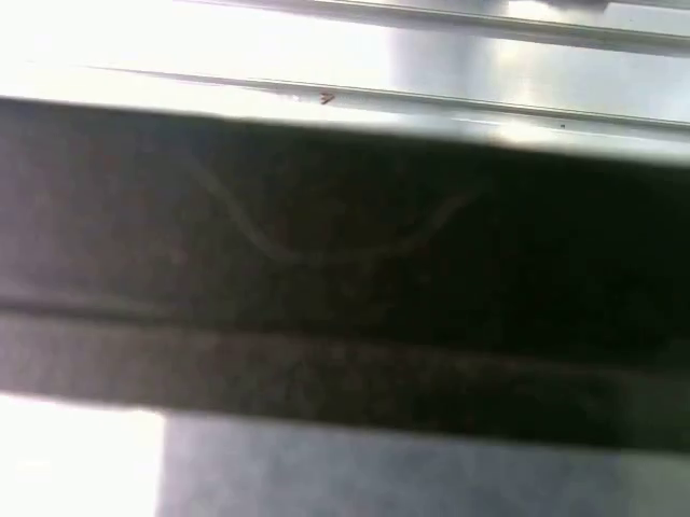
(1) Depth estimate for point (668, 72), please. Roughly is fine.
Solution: 20 centimetres from the camera.
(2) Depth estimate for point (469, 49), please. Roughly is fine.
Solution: 20 centimetres from the camera.
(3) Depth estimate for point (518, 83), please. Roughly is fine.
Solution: 20 centimetres from the camera.
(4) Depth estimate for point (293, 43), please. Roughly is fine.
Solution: 20 centimetres from the camera.
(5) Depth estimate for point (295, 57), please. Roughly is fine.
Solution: 20 centimetres from the camera.
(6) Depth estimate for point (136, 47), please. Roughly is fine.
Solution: 20 centimetres from the camera.
